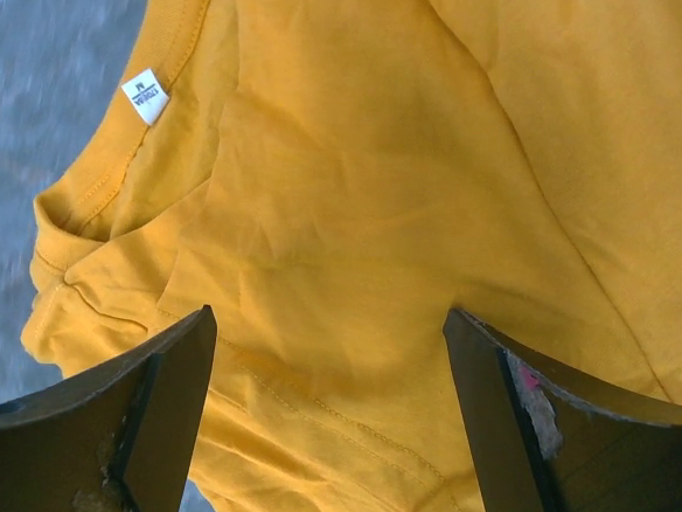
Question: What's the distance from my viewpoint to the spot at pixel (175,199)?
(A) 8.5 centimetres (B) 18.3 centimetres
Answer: (B)

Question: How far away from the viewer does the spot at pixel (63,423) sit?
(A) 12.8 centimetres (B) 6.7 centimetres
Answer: (B)

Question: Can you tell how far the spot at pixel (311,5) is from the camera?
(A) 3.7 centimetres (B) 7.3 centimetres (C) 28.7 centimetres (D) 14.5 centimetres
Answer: (D)

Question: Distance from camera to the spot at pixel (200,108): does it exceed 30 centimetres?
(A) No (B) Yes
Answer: (A)

